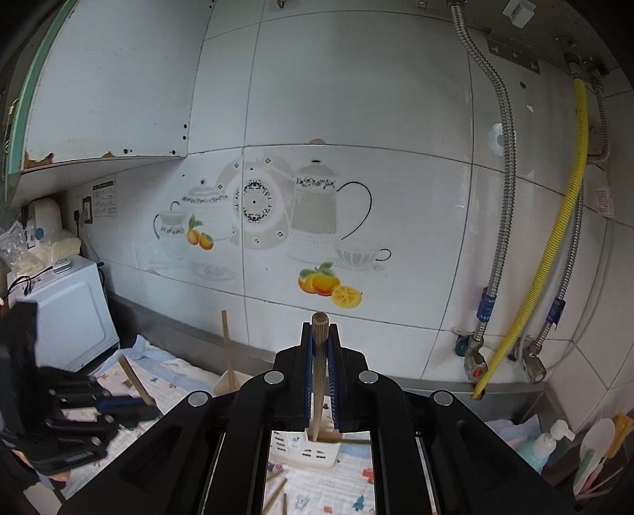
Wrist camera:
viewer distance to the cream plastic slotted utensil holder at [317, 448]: 0.28 m
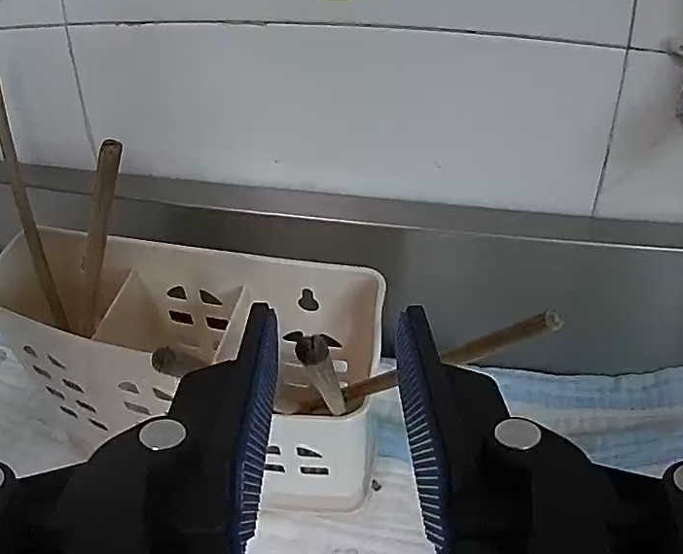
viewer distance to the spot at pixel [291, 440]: 0.27 m
